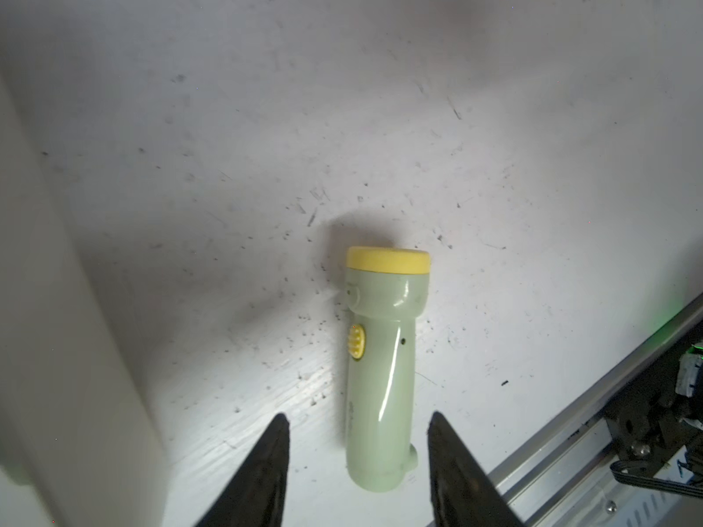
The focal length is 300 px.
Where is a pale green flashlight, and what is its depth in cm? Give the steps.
Location: (386, 273)
Endpoints: (375, 491), (389, 248)
Size in pixels = sqrt((389 - 375)**2 + (491 - 248)**2) = 243 px
Actual size ~ 11.8 cm
Distance = focal length * actual size / size in pixels = 300 * 11.8 / 243 = 14.6 cm
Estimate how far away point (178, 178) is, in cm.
15.4
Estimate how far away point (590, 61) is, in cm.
23.6
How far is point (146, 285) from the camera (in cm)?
15.1
